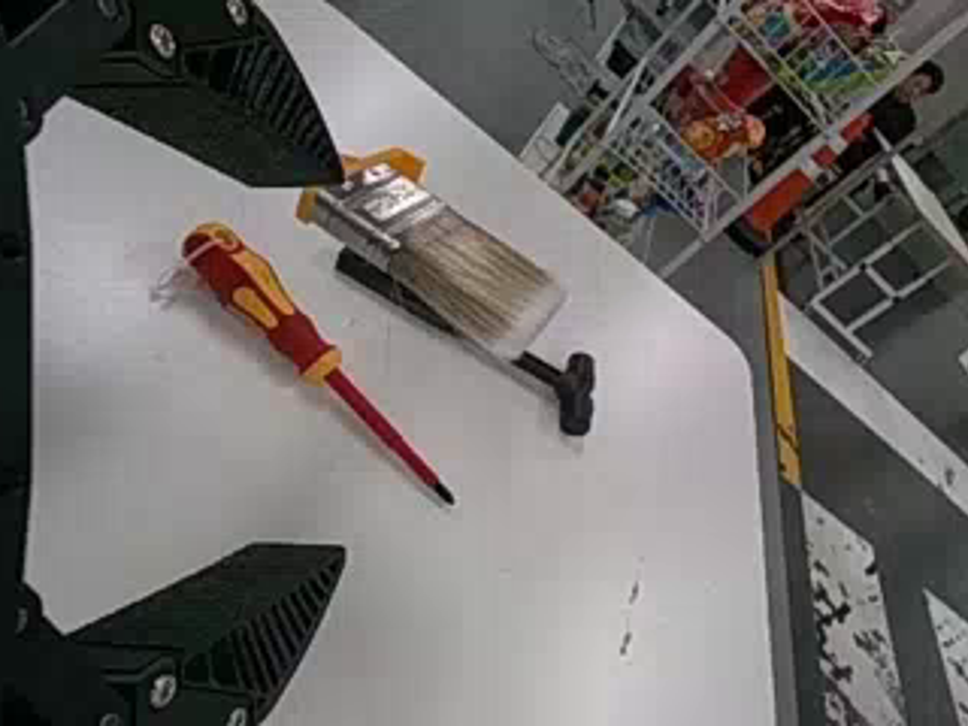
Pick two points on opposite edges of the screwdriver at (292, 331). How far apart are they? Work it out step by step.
Real size ≈ 18.3 cm
Opposite edges: (193, 232), (439, 478)
Size in the image = √((439 − 193)² + (478 − 232)²) = 348 px
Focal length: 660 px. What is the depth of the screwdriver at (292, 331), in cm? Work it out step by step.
Depth = focal length × real size / size in the image = 660 × 18.3 / 348 = 34.7 cm
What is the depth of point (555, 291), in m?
0.262
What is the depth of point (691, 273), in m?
2.732
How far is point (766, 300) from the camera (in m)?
3.105
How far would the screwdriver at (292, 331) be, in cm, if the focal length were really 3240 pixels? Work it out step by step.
Depth = focal length × real size / size in the image = 3240 × 18.3 / 348 = 170.4 cm
